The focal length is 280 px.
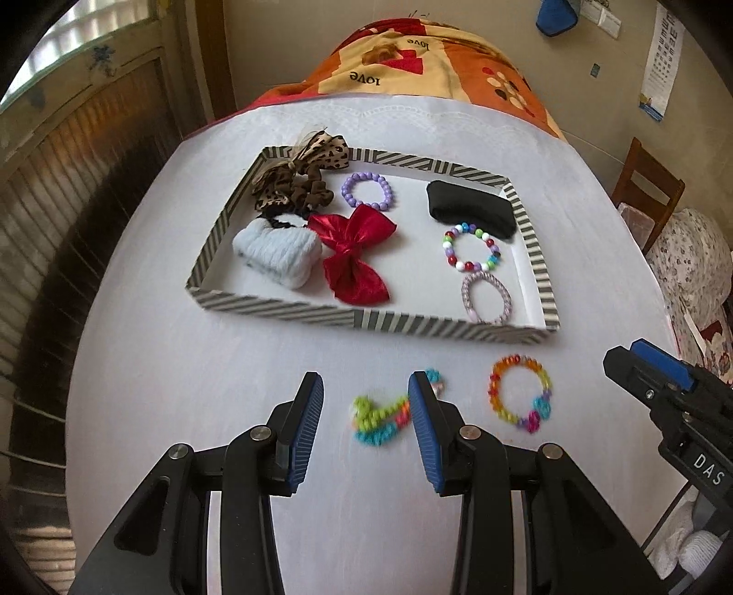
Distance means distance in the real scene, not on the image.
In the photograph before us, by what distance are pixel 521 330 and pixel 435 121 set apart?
1.102 feet

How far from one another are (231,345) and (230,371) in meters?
0.02

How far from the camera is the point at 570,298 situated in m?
0.27

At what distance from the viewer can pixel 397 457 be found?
187mm

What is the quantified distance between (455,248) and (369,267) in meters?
0.10

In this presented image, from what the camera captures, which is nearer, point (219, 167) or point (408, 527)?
point (408, 527)

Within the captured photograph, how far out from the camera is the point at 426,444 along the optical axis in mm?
83

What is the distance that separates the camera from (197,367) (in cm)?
20.6

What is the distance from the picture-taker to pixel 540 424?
20.2cm

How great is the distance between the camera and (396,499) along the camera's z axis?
0.17m

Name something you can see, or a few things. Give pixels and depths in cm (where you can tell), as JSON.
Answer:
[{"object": "mixed-colour bracelet", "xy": [472, 247]}, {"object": "striped tray", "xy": [367, 318], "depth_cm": 21.3}, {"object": "pale fluffy band", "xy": [277, 254]}, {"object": "leopard scrunchie", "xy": [296, 176]}, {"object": "red bow", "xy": [353, 256], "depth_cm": 24.8}, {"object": "purple bracelet", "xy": [368, 191]}]

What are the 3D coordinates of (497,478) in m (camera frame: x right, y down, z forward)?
(0.033, 0.044, 0.056)

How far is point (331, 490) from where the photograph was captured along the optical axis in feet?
0.56

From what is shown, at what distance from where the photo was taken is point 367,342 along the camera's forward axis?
9.06 inches

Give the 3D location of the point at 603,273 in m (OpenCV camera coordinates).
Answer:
(0.349, -0.049, 0.304)

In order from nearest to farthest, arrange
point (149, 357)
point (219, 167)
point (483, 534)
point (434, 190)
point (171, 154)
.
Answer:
point (483, 534) → point (149, 357) → point (434, 190) → point (219, 167) → point (171, 154)

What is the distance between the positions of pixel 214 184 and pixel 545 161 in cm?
53.6

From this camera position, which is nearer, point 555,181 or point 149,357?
point 149,357
